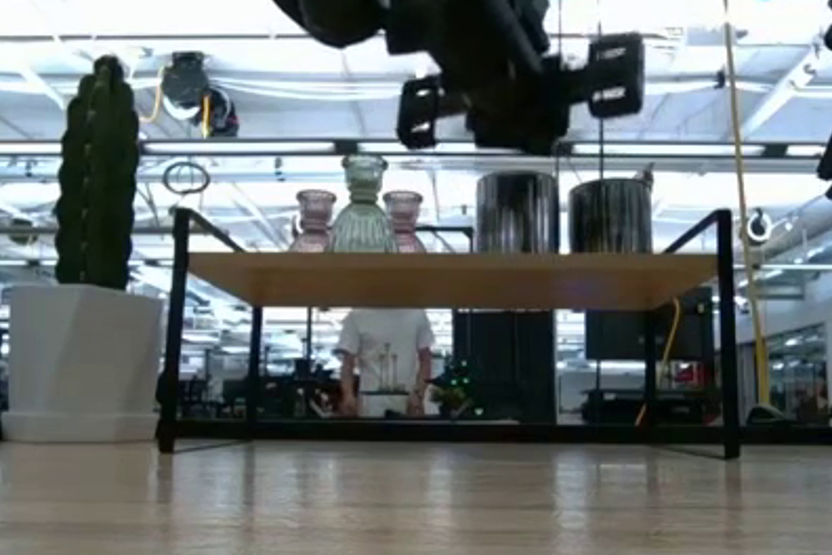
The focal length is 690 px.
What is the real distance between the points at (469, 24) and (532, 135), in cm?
11.9
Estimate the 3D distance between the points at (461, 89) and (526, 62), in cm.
4.6
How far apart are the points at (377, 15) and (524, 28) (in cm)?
10.0
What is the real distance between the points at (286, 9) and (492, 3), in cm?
12.8
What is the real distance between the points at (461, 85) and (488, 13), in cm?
5.2
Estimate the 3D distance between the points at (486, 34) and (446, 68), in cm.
3.4
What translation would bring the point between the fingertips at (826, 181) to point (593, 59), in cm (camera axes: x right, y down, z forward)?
-10.2, -10.0, 9.1
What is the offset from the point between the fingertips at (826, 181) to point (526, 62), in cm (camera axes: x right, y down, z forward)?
-14.7, -9.7, 8.6
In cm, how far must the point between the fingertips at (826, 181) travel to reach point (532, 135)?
20.4
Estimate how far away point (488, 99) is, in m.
0.451
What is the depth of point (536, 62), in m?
0.457
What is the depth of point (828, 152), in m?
0.352
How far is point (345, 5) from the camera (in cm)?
39.0
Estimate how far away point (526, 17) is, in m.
0.448
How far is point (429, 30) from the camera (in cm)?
36.8
